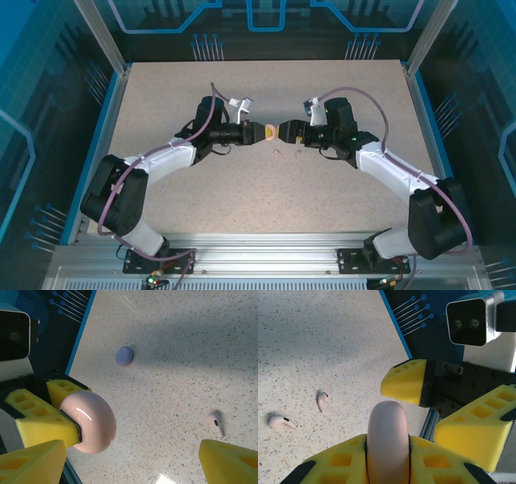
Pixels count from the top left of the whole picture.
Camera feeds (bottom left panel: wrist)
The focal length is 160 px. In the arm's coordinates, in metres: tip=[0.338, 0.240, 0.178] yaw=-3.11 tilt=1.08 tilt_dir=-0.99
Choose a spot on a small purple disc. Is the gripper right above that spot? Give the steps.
Small purple disc: pixel (124, 356)
Spot straight below the gripper: (222, 449)
Gap right in the picture ≈ -0.160 m
Gap up in the picture ≈ 0.208 m
Picture right, in the arm's axes = (cos(yaw), sin(yaw)) = (cos(-3.11), sin(-3.11)) = (-1.000, -0.032)
Picture up, in the arm's axes = (-sin(yaw), cos(yaw)) = (0.032, -1.000)
Move = gap right × picture right + gap up × picture up = -0.160 × (-1.000, -0.032) + 0.208 × (0.032, -1.000) = (0.167, -0.203) m
Goal = tip + move = (0.338, 0.240) + (0.167, -0.203) = (0.505, 0.037) m
Distance to move = √(0.167² + (-0.203)²) = 0.263 m
Lined up (within 0.02 m)? 0.263 ≥ 0.02, so no
